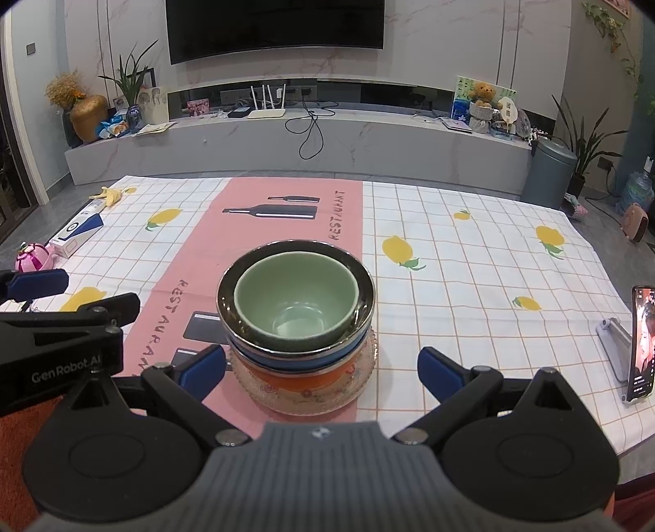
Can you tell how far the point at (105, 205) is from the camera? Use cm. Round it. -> About 58 centimeters from the camera.
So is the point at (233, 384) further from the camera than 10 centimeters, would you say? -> yes
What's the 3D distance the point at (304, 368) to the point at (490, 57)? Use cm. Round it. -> Approximately 186 centimeters.
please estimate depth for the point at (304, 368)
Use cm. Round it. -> The camera is 21 centimeters from the point at (304, 368).
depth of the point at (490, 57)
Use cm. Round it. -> Roughly 118 centimeters.
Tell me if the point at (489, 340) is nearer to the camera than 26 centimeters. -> no
